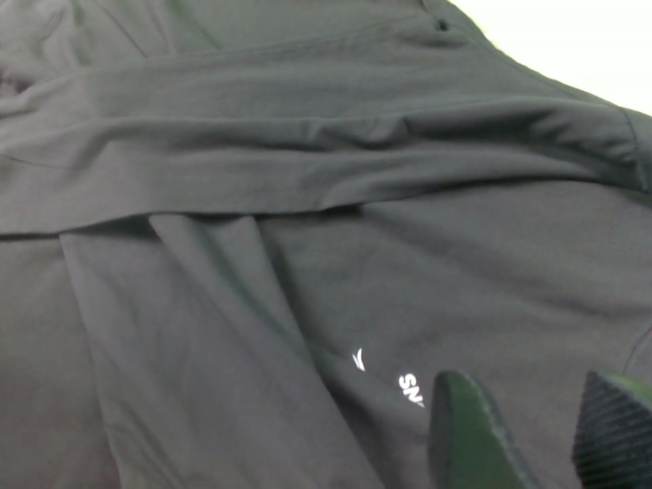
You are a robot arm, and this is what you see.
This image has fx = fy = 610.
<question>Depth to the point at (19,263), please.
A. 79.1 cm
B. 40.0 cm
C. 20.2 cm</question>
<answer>B</answer>
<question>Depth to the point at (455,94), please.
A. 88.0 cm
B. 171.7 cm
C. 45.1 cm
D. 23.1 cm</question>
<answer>C</answer>
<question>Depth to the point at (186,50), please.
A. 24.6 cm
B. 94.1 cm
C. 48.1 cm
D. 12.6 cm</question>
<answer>C</answer>
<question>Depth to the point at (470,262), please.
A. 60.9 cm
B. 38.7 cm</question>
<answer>B</answer>
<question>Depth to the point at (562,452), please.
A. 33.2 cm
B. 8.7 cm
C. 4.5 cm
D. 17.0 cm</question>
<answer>A</answer>
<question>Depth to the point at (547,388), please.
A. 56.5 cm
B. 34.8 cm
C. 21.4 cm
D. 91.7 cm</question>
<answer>B</answer>
